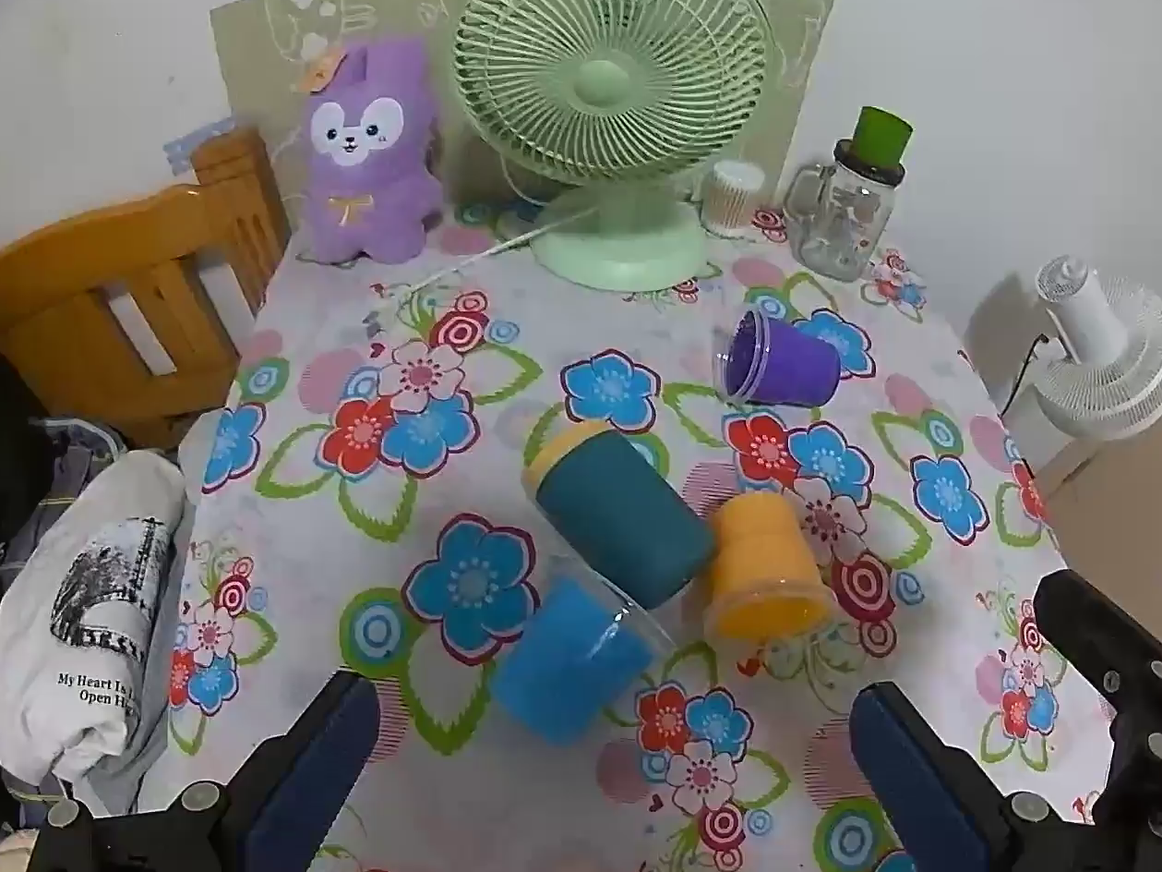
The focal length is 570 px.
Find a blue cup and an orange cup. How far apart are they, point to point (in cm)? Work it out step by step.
Blue cup: pixel (587, 638), depth ≈ 26.0 cm
Orange cup: pixel (767, 588), depth ≈ 27.8 cm
Gap across the image ≈ 9.2 cm
Depth gap = 27.8 - 26.0 = 1.8 cm
Distance = √(gap across the image² + depth gap²) = √(9.2² + 1.8²) = 9.4 cm
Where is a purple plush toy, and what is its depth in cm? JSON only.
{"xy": [372, 109], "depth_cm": 36.9}
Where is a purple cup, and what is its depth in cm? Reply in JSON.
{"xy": [767, 359], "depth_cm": 37.5}
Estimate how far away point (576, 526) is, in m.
0.328
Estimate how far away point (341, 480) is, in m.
0.369
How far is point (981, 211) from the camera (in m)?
0.590
